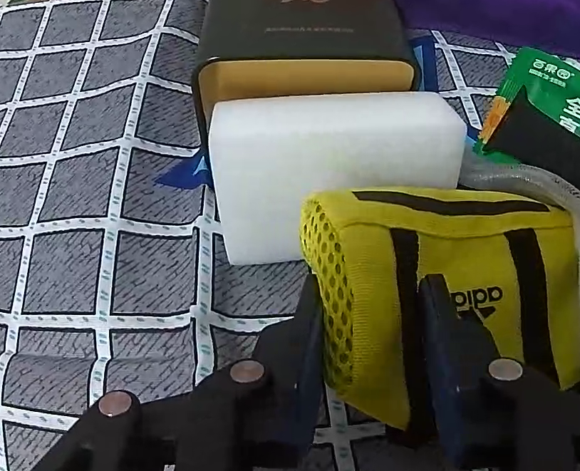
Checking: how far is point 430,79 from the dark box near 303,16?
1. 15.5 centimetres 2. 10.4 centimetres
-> 2
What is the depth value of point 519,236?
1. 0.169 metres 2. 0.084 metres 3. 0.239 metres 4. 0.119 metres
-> 4
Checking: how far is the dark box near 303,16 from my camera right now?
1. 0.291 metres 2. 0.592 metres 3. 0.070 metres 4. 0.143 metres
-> 4
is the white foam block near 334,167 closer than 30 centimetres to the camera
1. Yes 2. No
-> 1
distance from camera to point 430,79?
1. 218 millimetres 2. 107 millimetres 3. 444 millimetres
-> 1
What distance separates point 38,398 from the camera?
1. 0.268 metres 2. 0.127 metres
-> 2
